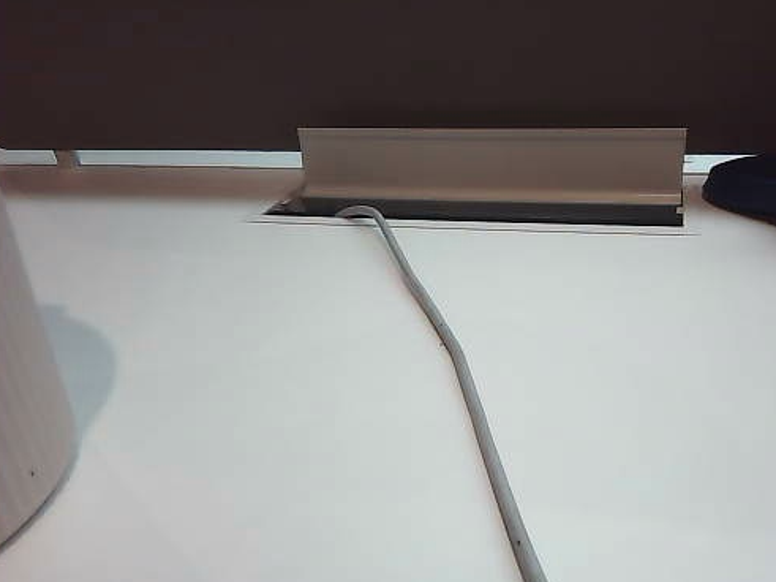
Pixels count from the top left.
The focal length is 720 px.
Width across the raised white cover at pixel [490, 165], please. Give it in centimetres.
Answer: 6.4
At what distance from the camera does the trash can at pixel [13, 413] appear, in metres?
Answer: 0.300
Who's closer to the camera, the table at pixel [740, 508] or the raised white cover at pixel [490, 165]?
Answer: table
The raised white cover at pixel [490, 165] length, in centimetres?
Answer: 37.1
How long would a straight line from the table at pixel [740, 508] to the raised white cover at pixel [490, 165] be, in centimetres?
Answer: 46.5
